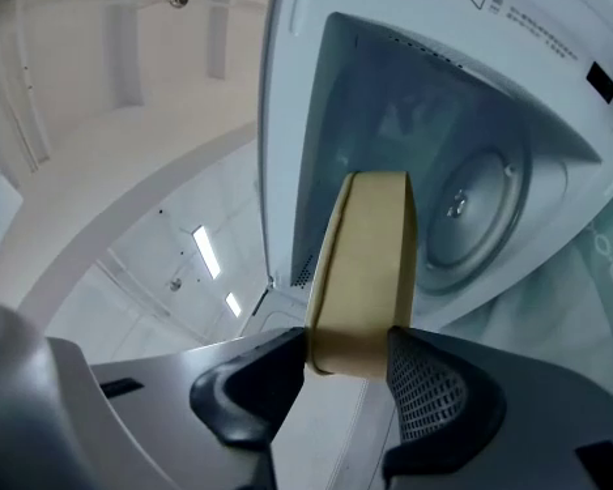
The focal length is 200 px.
I want to know how far pixel x=184, y=231 is from the camera. (Unit: m) Just the number.
Answer:
3.43
the depth at pixel x=171, y=199? (Unit: m) Just the number.
Answer:
2.90
Which lies at the greater depth: pixel x=190, y=136 or pixel x=438, y=254?
Answer:
pixel x=190, y=136
Which is closer to where the photo was taken from, pixel x=454, y=298 or pixel x=188, y=267?
Answer:
pixel x=454, y=298
What's the range from the camera to pixel x=184, y=273? (Unit: m) Just the number.
Answer:
3.81
